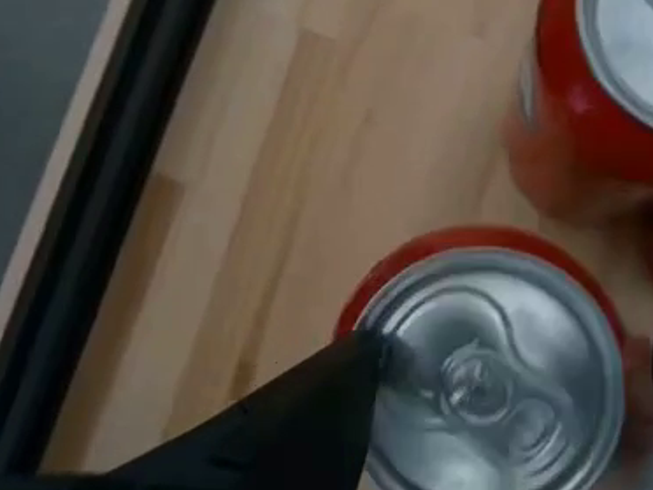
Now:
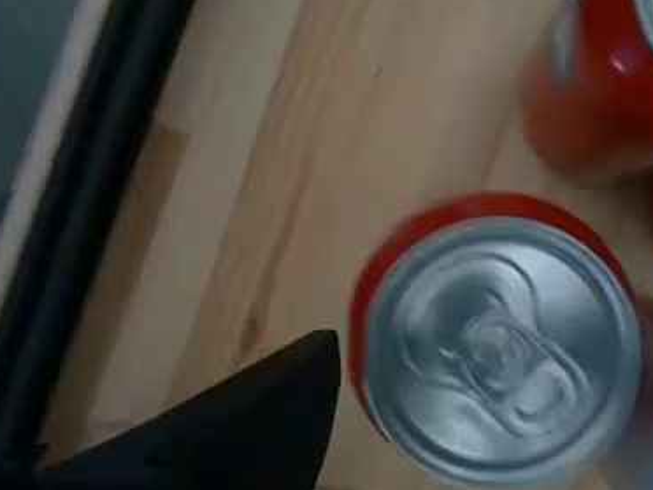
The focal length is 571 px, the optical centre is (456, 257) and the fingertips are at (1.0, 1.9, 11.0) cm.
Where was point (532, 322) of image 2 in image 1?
[514, 356]
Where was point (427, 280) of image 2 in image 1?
[404, 314]
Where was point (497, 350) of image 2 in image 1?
[480, 385]
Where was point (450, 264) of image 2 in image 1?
[425, 298]
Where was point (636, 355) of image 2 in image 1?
[619, 388]
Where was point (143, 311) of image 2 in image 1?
[139, 351]
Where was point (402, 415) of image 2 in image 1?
[388, 461]
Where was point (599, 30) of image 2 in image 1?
[552, 71]
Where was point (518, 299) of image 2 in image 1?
[500, 332]
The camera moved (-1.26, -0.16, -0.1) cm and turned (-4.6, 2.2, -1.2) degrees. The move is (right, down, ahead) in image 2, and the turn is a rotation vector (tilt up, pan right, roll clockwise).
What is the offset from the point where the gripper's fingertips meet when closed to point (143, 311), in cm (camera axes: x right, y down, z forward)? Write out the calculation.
Match in image 1: (139, 351)
Lens distortion: small
With the camera's turn undone = (139, 351) rotated by (4.6, -2.2, 1.2) degrees = (111, 299)
Shift in x = 111 - 143 = -32 px
Pixels from centre = 111 - 456 = -345 px
Depth = (focal length * move right - pixels from centre * move ahead) / shift = (571 * (-1.26) - (-345) * (-0.1)) / (-32) = (-719.46 - 34.5) / (-32) = -753.96 / (-32) = 23.6 cm
Right of the camera: about -13.1 cm
Down from the camera: about 2.2 cm
Offset = (right, down, depth) - fingertips = (-13.1, 2.2, 23.6) - (1.0, 1.9, 11.0) = (-14.1, 0.3, 12.6) cm
Between the fingers? no
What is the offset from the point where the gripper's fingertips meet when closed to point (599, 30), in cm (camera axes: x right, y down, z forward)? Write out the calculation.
Match in image 1: (552, 71)
Lens distortion: small
With the camera's turn undone = (552, 71) rotated by (4.6, -2.2, 1.2) degrees = (537, 22)
Shift in x = 537 - 599 = -62 px
Pixels from centre = 537 - 456 = 81 px
Depth = (focal length * move right - pixels from centre * move ahead) / shift = (571 * (-1.26) - 81 * (-0.1)) / (-62) = (-719.46 - (-8.1)) / (-62) = -711.36 / (-62) = 11.5 cm
Right of the camera = (x - centre x) * depth / focal length = (599 - 456) * 11.5 / 571 = 2.9 cm
Down from the camera = (y - centre y) * depth / focal length = (30 - 257) * 11.5 / 571 = -4.6 cm
Offset = (right, down, depth) - fingertips = (2.9, -4.6, 11.5) - (1.0, 1.9, 11.0) = (1.9, -6.5, 0.5) cm
Between the fingers? no
